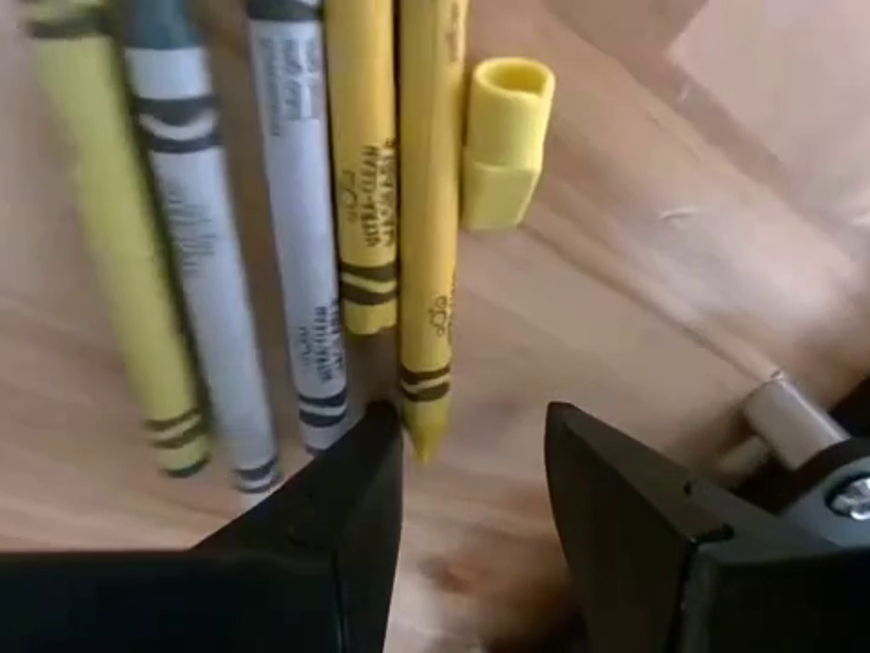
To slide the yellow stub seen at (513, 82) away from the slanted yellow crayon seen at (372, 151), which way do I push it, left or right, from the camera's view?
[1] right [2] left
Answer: [1]
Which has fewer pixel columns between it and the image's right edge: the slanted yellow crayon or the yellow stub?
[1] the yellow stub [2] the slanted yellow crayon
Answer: [1]
